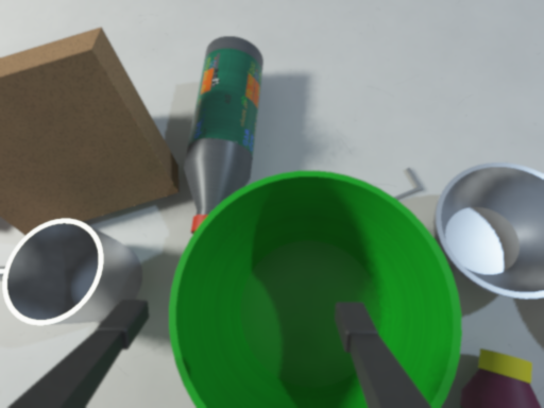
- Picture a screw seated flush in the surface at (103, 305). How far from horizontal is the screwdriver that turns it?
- About 2 degrees.
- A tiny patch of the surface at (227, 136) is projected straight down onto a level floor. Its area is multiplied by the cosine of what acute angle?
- About 26 degrees.
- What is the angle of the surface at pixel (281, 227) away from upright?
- About 15 degrees.
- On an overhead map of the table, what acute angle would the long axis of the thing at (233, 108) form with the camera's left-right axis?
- About 85 degrees.
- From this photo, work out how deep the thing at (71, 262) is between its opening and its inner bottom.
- About 0.065 metres.
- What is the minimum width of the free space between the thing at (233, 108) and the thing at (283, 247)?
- About 0.018 metres.
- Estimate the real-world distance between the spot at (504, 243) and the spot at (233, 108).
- About 0.257 metres.
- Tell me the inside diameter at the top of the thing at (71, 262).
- About 0.072 metres.
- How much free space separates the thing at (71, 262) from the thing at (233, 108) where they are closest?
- About 0.058 metres.
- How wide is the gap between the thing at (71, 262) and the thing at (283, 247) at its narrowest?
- About 0.073 metres.
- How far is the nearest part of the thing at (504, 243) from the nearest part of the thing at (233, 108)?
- About 0.154 metres.
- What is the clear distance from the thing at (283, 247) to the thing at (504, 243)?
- About 0.033 metres.
